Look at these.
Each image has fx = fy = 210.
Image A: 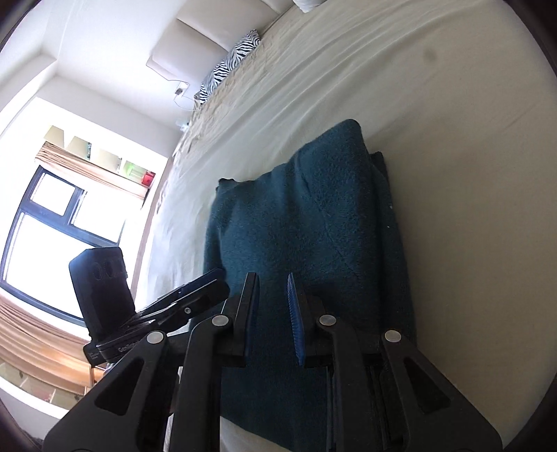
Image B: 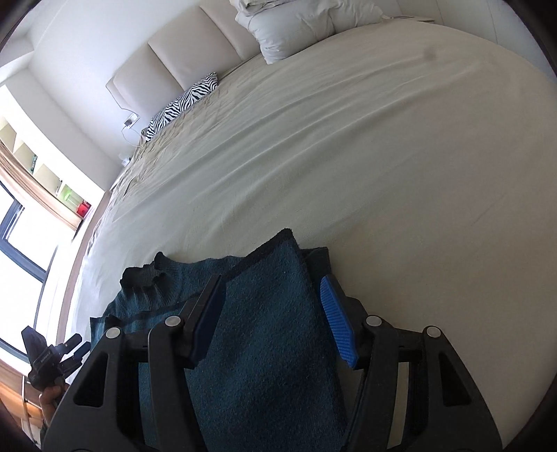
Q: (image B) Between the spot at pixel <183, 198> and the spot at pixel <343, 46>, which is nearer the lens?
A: The spot at pixel <183, 198>.
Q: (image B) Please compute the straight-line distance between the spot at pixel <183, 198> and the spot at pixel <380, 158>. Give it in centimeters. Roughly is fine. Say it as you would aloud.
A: Thirty-three centimetres.
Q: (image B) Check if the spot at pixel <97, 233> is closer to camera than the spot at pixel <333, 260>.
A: No.
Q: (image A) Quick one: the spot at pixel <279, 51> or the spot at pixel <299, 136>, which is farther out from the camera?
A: The spot at pixel <279, 51>.
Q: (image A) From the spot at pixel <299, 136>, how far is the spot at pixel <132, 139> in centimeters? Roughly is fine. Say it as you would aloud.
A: Two hundred thirty-six centimetres.
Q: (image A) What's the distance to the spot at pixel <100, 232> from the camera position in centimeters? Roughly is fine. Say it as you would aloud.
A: Two hundred twenty-one centimetres.
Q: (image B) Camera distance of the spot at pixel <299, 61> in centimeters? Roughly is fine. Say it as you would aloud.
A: Fifty-seven centimetres.
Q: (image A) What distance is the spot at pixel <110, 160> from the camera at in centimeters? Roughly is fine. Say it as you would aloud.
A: Two hundred fifteen centimetres.
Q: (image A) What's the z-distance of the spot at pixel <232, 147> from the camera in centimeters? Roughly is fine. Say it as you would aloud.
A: Fifty-five centimetres.
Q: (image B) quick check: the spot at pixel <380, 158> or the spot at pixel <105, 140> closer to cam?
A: The spot at pixel <380, 158>.
